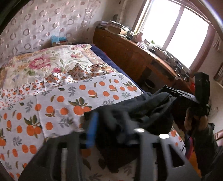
Operator: Identify whichever of the orange-print sheet near 69,100 and the wooden sideboard near 139,55 lies farther from the camera.
Robot: The wooden sideboard.
Operator: I need to know which of the surface at 134,69 and the surface at 82,73 is farther from the camera.
Robot: The surface at 134,69.
Operator: Report the depth value at the surface at 68,36. Report lengths in millimetres.
Robot: 1405 mm.
Operator: From the camera's viewpoint, is the surface at 84,91 closer in than the surface at 150,50? Write 1 for yes and 0 for no.
Robot: 1
Operator: what is the distance from camera to the surface at 153,71 minus the distance to the surface at 36,100
Report lengths in millimetres.
Robot: 974 mm.
